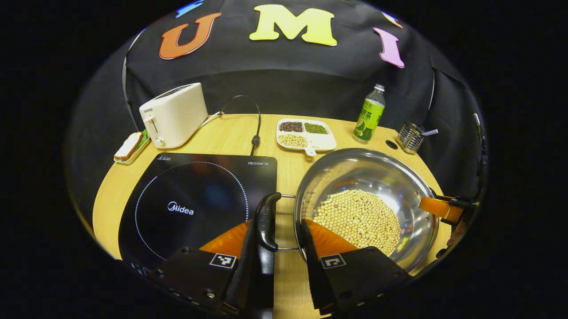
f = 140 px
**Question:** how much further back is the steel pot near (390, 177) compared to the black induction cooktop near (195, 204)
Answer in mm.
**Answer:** Measured from the camera, the steel pot near (390, 177) sits behind the black induction cooktop near (195, 204) by 53 millimeters.

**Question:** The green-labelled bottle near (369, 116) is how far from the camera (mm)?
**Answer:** Looking through the camera, the green-labelled bottle near (369, 116) is about 301 millimeters away.

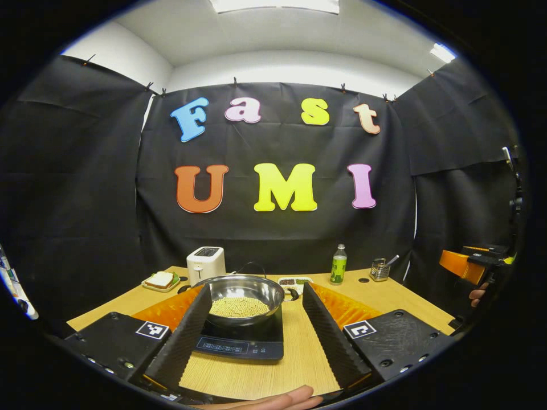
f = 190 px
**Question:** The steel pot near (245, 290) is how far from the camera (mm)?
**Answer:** Looking through the camera, the steel pot near (245, 290) is about 540 millimeters away.

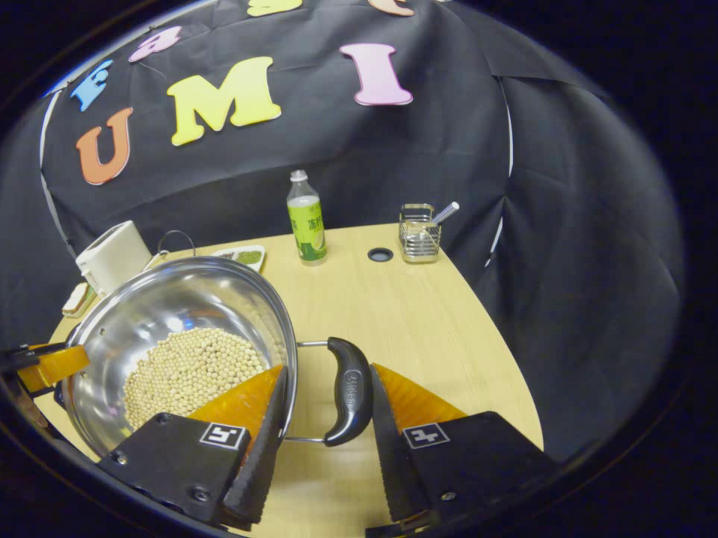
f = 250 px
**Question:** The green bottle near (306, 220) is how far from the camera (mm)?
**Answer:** Looking through the camera, the green bottle near (306, 220) is about 435 millimeters away.

